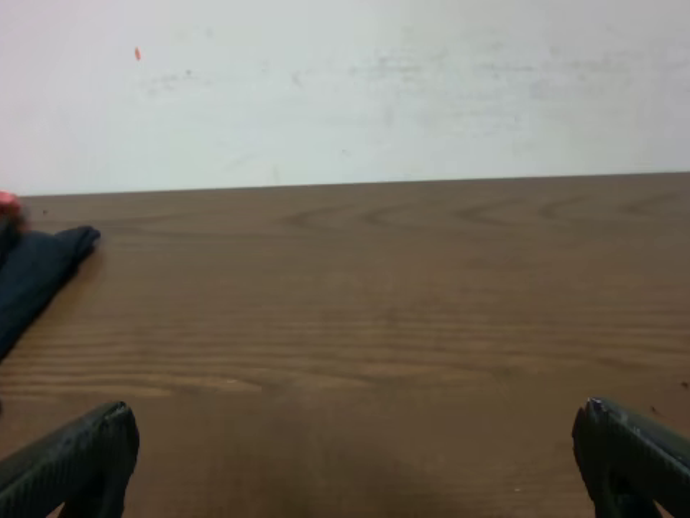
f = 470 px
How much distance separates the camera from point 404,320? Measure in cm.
38.4 cm
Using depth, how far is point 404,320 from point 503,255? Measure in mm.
146 mm
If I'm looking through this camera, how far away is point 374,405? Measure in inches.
12.2 in
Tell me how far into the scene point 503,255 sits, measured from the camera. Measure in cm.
46.4 cm
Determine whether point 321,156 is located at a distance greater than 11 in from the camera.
yes
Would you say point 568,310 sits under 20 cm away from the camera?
no
